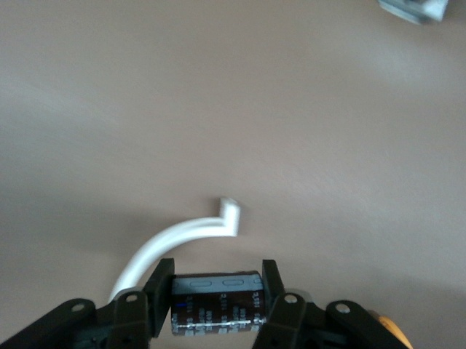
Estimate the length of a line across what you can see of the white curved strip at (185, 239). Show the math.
Physical size: about 10.7 cm
Endpoints: (122, 272), (240, 211)
Size in the image = sqrt((240 - 122)^2 + (272 - 211)^2) = 133 px
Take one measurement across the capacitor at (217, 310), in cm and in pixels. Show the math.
Physical size: about 2.7 cm
Endpoints: (216, 274), (219, 333)
Size in the image = sqrt((219 - 216)^2 + (333 - 274)^2) = 59 px
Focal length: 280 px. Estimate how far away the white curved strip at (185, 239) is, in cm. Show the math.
Distance = focal length * physical size / size in the image = 280 * 10.7 / 133 = 22.5 cm
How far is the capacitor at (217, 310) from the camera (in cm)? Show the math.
Distance = focal length * physical size / size in the image = 280 * 2.7 / 59 = 12.8 cm
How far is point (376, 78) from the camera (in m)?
0.26
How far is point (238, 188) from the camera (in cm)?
24.5
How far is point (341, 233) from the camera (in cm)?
26.1
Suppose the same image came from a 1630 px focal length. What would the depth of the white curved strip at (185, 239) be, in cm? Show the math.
Distance = focal length * physical size / size in the image = 1630 * 10.7 / 133 = 131.1 cm
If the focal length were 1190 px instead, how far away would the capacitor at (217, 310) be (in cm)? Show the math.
Distance = focal length * physical size / size in the image = 1190 * 2.7 / 59 = 54.5 cm
